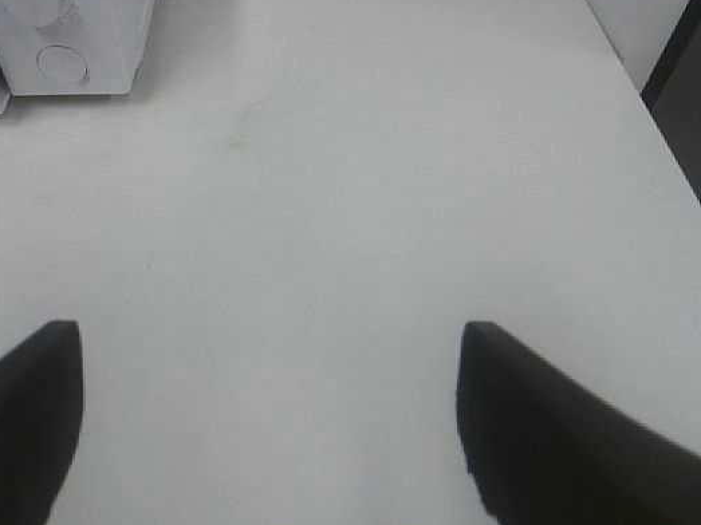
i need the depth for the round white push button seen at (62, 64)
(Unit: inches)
Approx. 19.5 inches
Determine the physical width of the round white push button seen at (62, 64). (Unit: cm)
Approx. 3.5 centimeters
